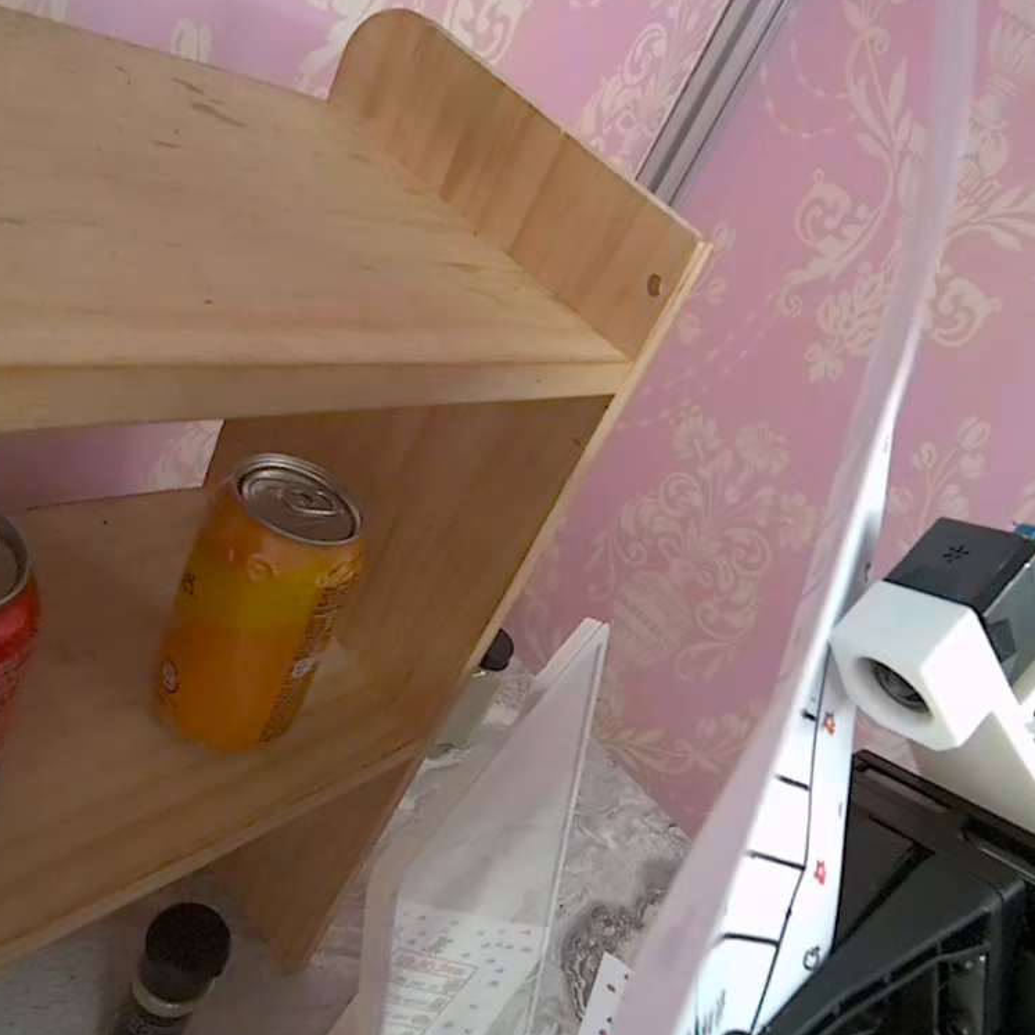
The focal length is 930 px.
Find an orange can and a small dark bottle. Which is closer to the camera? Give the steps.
Orange can: pixel (270, 565), depth ≈ 35.8 cm
Small dark bottle: pixel (187, 935), depth ≈ 47.1 cm
Comparison: 35.8 < 47.1
Closer to the camera: orange can
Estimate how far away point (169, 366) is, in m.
0.21
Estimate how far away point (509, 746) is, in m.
0.40
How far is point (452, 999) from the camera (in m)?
0.42
